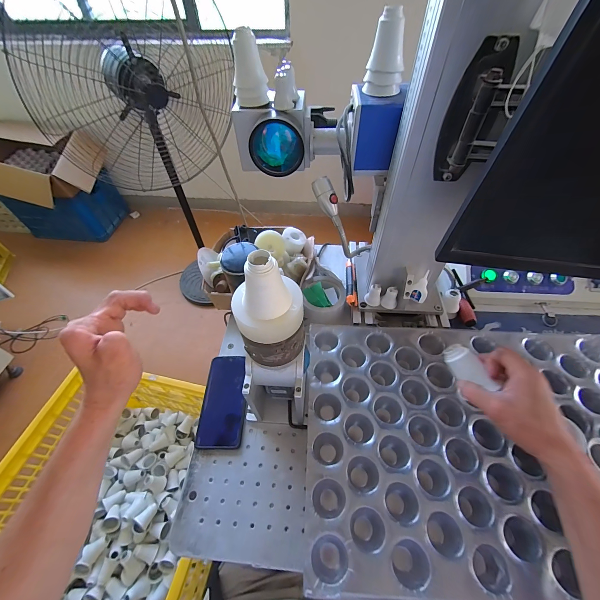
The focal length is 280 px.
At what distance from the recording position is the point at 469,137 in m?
0.324

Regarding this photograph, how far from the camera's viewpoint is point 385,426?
1.423ft

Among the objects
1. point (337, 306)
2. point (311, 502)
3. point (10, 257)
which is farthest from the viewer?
point (10, 257)

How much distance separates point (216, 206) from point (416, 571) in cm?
249.9

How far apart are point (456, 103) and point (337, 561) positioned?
0.579m

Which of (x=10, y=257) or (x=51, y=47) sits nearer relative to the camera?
(x=51, y=47)

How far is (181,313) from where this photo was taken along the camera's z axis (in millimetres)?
1691

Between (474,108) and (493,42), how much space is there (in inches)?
2.12

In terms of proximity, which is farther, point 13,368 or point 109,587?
point 13,368

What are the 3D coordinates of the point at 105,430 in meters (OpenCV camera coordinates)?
(-0.193, 0.130, 0.276)

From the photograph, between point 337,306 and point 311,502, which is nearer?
point 311,502

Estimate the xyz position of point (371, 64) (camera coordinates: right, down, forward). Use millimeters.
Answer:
(101, -335, 394)

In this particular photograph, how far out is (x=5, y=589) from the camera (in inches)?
9.29

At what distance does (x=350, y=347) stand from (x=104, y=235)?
2.430m

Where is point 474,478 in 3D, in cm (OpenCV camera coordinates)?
(25.1, 25.6, 39.9)

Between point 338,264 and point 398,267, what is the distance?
0.208 meters

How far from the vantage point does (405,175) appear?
15.30 inches

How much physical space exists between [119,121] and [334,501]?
1192mm

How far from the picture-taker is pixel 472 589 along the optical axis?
0.329m

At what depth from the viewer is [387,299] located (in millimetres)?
558

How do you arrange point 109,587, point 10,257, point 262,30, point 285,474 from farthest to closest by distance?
point 10,257, point 262,30, point 109,587, point 285,474

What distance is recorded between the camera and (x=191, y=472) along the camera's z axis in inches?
17.38

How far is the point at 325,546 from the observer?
1.217 ft
